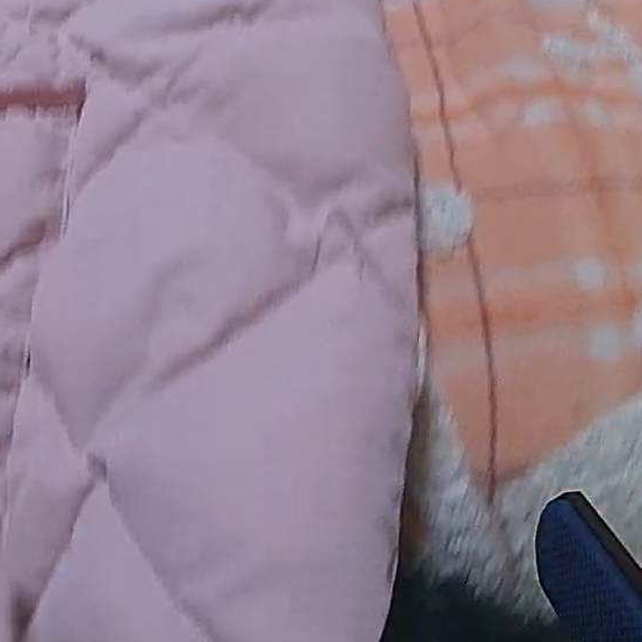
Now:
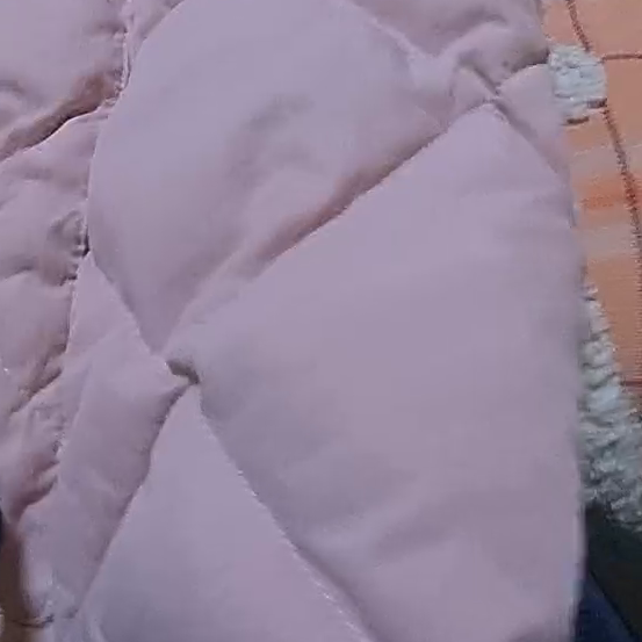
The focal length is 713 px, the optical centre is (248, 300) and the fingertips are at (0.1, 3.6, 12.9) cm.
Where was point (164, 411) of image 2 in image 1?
[82, 498]
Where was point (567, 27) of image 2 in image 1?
[445, 168]
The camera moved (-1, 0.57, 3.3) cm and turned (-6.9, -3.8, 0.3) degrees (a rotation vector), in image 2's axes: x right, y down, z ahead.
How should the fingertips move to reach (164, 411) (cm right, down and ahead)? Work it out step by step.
In image 1: (82, 498)
Lens distortion: too large to triangulate
Depth by eye ≈ 10.2 cm
Right of the camera = (x − centre x) × depth / focal length = (164 − 248) × 10.2 / 713 = -1.2 cm
Down from the camera = (y − centre y) × depth / focal length = (411 − 300) × 10.2 / 713 = 1.6 cm
Offset = (right, down, depth) − fingertips = (-1.2, 1.6, 10.2) − (0.1, 3.6, 12.9) = (-1.3, -2.0, -2.7) cm
Between the fingers? no
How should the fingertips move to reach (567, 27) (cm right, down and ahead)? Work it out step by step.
In image 1: (445, 168)
Lens distortion: too large to triangulate
Depth by eye ≈ 15.5 cm
Right of the camera ≈ 7.9 cm
Down from the camera ≈ -6.8 cm
Offset = (right, down, depth) − fingertips = (7.9, -6.8, 15.5) − (0.1, 3.6, 12.9) = (7.8, -10.4, 2.6) cm
Between the fingers? no
